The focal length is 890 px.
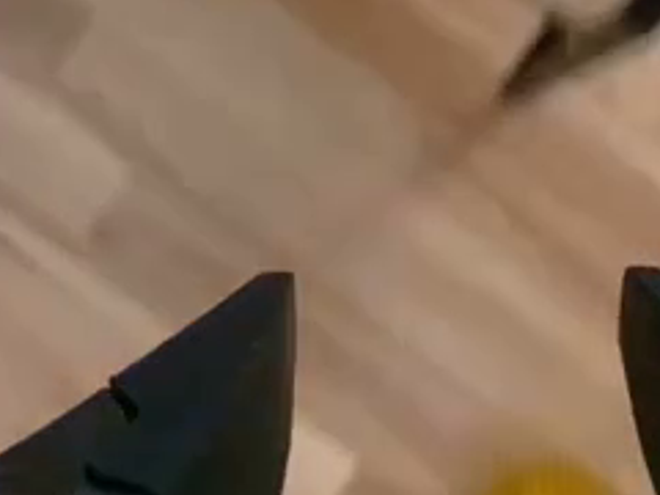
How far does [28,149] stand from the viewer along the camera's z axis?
1.208ft

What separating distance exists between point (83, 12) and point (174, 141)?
0.065 meters

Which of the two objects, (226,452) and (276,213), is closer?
(226,452)

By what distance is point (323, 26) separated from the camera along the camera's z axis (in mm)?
361

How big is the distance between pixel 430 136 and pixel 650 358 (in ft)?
0.902

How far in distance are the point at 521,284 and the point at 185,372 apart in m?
0.302

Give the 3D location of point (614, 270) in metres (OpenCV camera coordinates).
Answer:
(0.118, 0.009, 0.366)

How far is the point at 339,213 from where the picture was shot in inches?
14.44

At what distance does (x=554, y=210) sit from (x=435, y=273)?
5.5 cm

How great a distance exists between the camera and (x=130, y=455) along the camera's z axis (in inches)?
2.59

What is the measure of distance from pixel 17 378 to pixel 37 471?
1.084ft

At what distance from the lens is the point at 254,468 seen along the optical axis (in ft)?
0.281

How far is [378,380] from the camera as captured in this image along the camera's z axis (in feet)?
1.219

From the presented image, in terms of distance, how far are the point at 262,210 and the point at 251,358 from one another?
0.287 m

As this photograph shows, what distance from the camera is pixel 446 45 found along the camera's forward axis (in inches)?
14.20

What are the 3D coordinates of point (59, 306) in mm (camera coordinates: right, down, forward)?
(-109, 23, 372)

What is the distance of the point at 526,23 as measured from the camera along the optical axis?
0.359 m

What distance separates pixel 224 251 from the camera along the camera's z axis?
0.369m

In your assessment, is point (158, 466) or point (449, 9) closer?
point (158, 466)

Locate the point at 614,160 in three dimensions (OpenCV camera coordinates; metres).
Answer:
(0.118, -0.036, 0.362)
